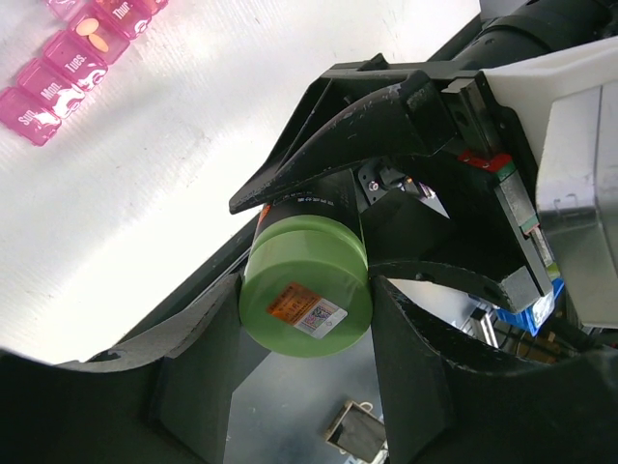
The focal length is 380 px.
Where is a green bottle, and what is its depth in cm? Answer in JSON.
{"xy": [305, 295], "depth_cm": 13.6}
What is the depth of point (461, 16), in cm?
57.3
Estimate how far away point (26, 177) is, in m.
0.307
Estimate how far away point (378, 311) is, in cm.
13.1
